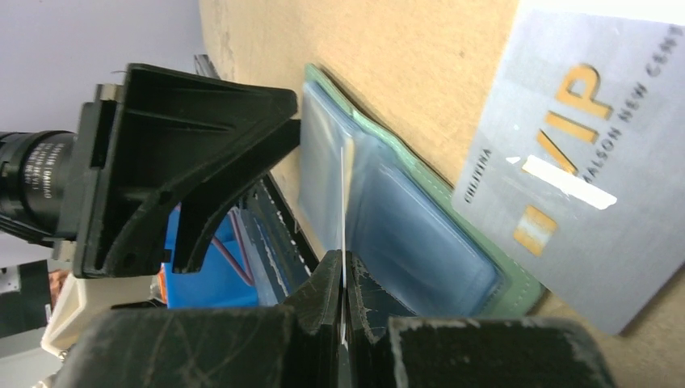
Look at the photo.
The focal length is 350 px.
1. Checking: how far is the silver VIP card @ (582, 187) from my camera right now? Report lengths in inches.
3.1 inches
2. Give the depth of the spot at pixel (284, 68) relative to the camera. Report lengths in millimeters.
247 millimeters
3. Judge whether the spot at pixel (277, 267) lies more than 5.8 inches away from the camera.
yes
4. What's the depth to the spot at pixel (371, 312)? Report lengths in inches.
3.1 inches
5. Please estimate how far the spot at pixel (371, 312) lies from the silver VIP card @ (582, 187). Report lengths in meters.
0.056 meters
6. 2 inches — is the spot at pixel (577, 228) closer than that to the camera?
no
